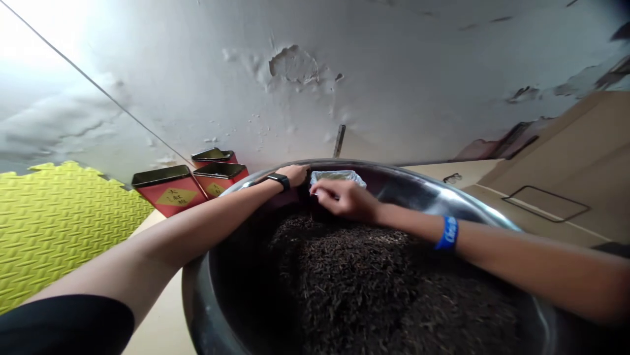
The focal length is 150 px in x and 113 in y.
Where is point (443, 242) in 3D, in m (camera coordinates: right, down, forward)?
(0.172, 0.109, 0.196)

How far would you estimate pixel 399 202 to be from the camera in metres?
0.495

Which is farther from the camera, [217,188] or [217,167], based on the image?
[217,167]

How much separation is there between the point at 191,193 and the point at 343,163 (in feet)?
1.656

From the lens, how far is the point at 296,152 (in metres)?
0.713

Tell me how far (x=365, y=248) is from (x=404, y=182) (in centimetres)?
28.8

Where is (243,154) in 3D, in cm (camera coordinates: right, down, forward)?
(-28.6, -13.1, 68.5)

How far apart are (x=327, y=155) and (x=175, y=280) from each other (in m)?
0.689

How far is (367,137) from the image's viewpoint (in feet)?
2.455

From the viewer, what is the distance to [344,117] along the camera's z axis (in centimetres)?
64.3

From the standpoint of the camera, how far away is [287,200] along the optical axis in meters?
0.553

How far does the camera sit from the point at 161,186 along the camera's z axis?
0.428 m

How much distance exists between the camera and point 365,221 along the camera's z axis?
0.757 feet

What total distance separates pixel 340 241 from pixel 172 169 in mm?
586

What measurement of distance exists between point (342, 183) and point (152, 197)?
0.532 m

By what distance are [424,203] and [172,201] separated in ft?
2.403

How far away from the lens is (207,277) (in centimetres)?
20.2

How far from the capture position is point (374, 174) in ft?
1.725

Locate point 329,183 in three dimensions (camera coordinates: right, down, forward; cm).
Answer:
(3.5, 1.3, 24.7)

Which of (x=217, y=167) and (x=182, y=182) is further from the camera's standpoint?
(x=217, y=167)
